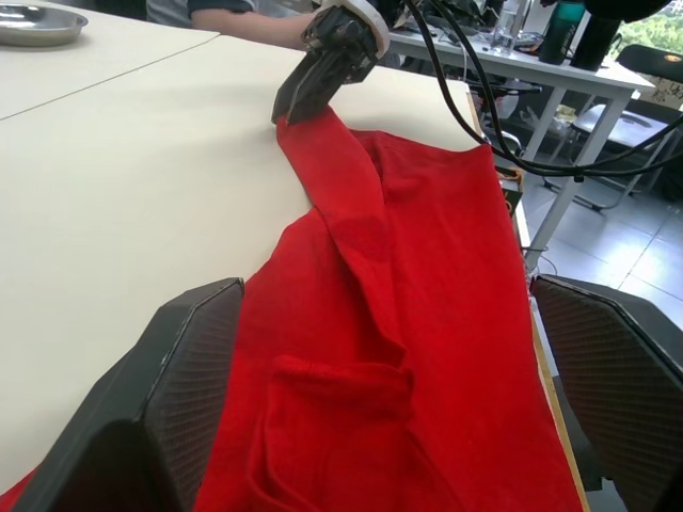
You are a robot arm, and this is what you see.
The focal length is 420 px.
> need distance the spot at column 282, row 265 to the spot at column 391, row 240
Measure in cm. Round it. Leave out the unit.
7
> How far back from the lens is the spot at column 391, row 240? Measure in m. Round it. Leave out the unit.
0.25
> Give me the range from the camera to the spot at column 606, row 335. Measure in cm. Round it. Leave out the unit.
7
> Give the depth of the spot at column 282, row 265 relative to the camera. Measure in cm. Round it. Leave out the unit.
21
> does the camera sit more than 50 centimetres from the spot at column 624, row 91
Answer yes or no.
Yes.
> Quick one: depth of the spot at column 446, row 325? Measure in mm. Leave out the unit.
204
